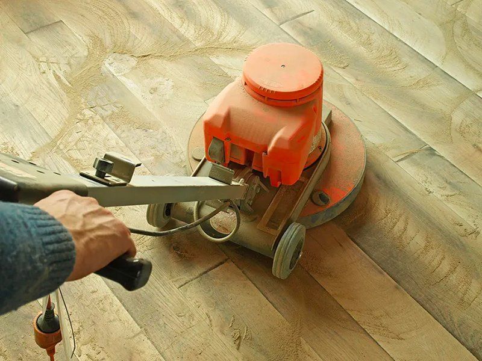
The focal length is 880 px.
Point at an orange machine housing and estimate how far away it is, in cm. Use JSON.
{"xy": [270, 112], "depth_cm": 194.1}
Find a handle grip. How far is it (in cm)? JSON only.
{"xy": [128, 272], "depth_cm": 128.2}
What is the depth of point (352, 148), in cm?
227.3
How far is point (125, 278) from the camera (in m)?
1.282
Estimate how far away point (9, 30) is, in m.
2.628
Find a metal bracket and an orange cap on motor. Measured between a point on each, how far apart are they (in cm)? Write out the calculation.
Metal bracket: at (112, 169), depth ≈ 146.3 cm
Orange cap on motor: at (282, 74), depth ≈ 195.0 cm
Offset in the image plane ≈ 37.8 cm
Depth offset = 195.0 − 146.3 = 48.7 cm
Distance = √(offset in the image plane² + depth offset²) = √(37.8² + 48.7²) = 61.6 cm
